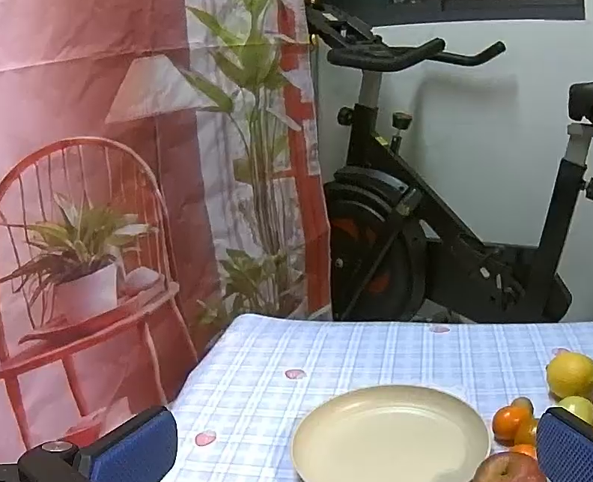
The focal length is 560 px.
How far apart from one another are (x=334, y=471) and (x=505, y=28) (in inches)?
51.97

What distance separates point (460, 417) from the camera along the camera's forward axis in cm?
53.5

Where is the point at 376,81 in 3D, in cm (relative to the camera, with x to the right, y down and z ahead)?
(20.2, -41.8, 141.3)

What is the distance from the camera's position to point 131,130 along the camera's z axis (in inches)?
40.25

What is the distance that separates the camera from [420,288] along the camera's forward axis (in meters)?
1.507

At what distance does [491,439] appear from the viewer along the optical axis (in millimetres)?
514

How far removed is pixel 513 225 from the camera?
155.4 centimetres

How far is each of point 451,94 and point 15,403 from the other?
53.99 inches

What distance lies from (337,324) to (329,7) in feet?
3.444

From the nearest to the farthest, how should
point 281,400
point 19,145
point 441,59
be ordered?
point 281,400
point 19,145
point 441,59

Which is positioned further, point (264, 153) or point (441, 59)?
point (441, 59)

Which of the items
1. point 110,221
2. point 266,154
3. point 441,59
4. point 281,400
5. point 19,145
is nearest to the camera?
point 281,400

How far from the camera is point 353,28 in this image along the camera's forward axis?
146.2cm

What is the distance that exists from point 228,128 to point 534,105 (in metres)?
0.831

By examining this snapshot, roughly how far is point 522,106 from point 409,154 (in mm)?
398

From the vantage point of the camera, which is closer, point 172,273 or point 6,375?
point 6,375

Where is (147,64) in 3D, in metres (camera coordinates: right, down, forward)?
(-0.293, -0.343, 1.024)

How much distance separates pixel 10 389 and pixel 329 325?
575 millimetres

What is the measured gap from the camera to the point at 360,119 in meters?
1.463

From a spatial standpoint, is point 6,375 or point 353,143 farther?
point 353,143

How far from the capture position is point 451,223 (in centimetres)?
137.8

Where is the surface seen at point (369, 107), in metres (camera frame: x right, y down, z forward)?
(0.187, -0.353, 1.440)

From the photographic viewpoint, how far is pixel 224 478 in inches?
20.38
